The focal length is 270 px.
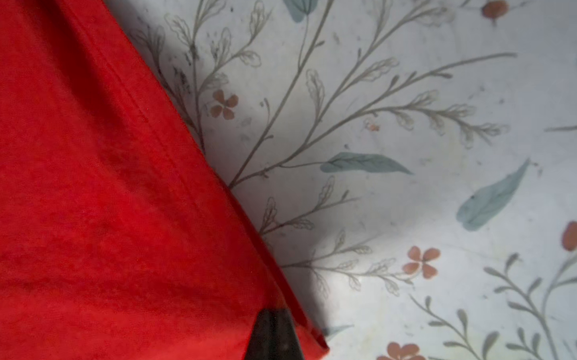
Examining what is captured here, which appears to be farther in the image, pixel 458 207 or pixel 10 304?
pixel 10 304

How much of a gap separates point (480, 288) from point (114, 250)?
0.16m

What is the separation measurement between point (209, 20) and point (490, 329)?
168 millimetres

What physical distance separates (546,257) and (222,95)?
0.14m

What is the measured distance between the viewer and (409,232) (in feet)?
0.38

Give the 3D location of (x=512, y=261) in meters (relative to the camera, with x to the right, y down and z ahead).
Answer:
(0.089, 0.031, 0.113)

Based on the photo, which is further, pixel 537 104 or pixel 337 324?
pixel 337 324

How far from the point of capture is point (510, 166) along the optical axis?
105 millimetres

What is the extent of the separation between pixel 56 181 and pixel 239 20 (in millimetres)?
106

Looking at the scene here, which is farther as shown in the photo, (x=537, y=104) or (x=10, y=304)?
(x=10, y=304)

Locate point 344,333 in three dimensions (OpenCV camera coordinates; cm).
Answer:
(2.6, 6.7, 12.8)

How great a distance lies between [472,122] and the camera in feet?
0.34

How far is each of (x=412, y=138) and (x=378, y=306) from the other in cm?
7.0

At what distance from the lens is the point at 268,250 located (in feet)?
0.40

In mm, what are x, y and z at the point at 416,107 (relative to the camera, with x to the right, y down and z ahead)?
(48, -26, 103)

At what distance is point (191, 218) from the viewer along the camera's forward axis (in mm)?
118

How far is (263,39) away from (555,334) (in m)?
0.16

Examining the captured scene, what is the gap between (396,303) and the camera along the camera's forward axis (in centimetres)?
12.2

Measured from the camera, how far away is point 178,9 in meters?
0.10

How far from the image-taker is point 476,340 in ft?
0.40

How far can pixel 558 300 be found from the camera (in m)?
0.11
